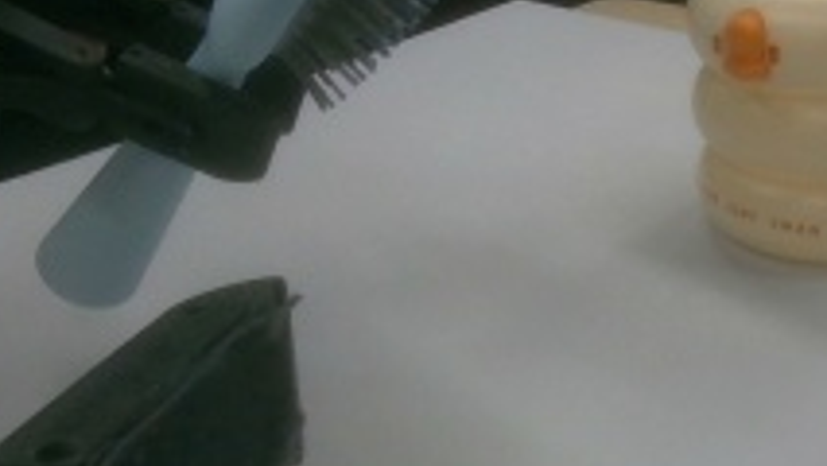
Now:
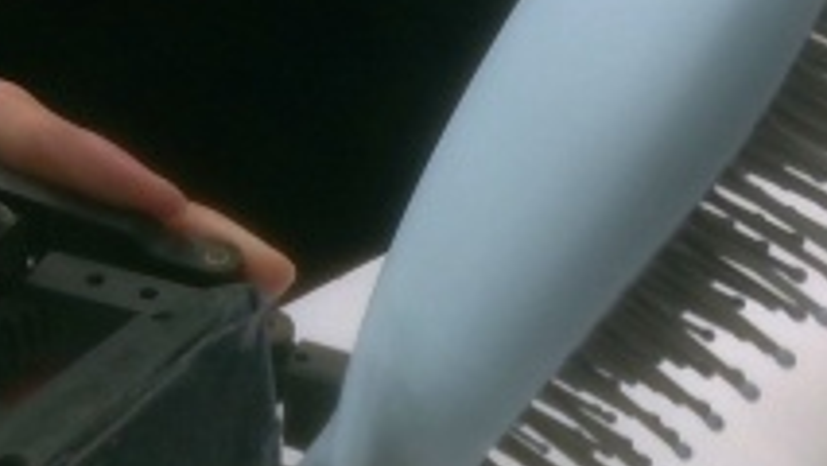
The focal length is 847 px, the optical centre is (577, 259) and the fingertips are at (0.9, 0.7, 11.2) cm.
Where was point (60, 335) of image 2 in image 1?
out of view
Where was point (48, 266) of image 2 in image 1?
out of view
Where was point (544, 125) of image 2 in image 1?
out of view
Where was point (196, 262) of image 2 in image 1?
out of view
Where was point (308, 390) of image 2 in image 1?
[187, 30]
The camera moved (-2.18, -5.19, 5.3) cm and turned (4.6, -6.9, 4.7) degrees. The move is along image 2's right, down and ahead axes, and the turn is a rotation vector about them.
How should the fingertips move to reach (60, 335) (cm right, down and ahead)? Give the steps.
Same point in image 1: out of view, so can't triangulate
Estimated depth ≈ 15.7 cm
Right of the camera = (x - centre x) × depth / focal length = (60 - 577) × 15.7 / 847 = -9.6 cm
Down from the camera = (y - centre y) × depth / focal length = (335 - 259) × 15.7 / 847 = 1.4 cm
Offset = (right, down, depth) - fingertips = (-9.6, 1.4, 15.7) - (0.9, 0.7, 11.2) = (-10.5, 0.7, 4.5) cm
Between the fingers? no
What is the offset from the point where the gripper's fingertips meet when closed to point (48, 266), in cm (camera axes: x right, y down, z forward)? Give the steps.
Same point in image 1: out of view, so can't triangulate
Estimated depth ≈ 15.7 cm
Right of the camera = (x - centre x) × depth / focal length = (48 - 577) × 15.7 / 847 = -9.8 cm
Down from the camera = (y - centre y) × depth / focal length = (266 - 259) × 15.7 / 847 = 0.1 cm
Offset = (right, down, depth) - fingertips = (-9.8, 0.1, 15.7) - (0.9, 0.7, 11.2) = (-10.7, -0.6, 4.5) cm
Between the fingers? no
